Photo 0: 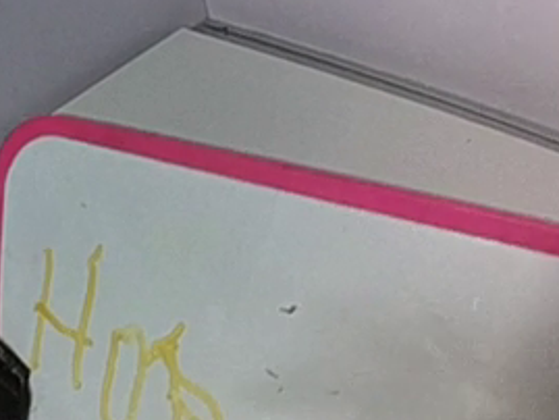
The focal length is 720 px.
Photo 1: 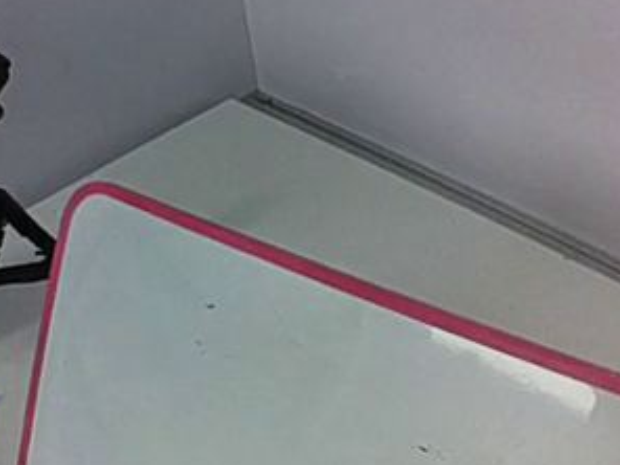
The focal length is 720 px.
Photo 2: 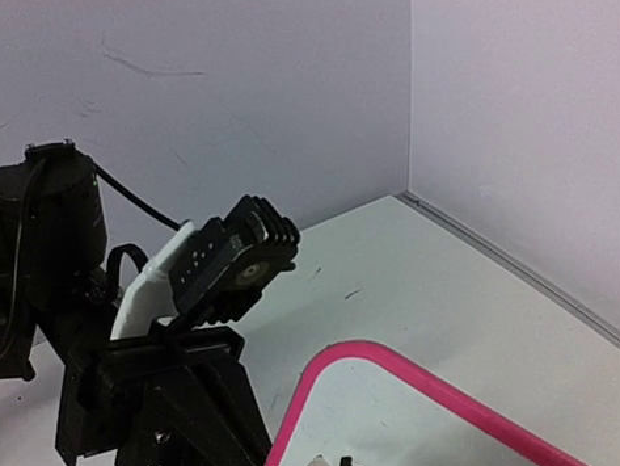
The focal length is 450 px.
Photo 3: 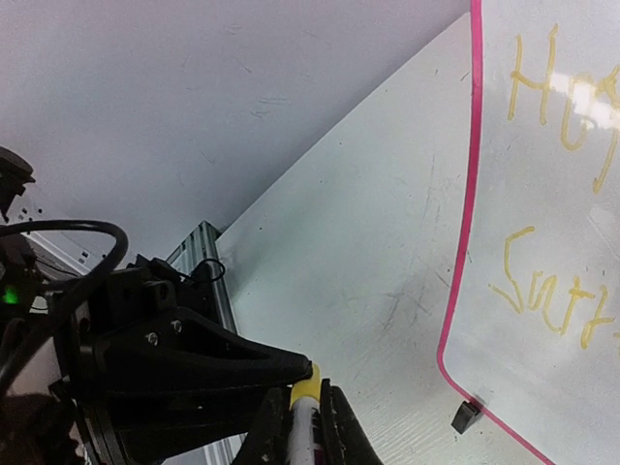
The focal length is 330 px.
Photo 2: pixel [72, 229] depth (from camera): 8.1 inches
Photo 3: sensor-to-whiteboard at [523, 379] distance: 6.4 inches
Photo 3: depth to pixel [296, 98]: 22.2 inches
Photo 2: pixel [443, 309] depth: 19.8 inches
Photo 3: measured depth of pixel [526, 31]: 4.0 inches
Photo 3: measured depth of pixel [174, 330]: 5.6 inches
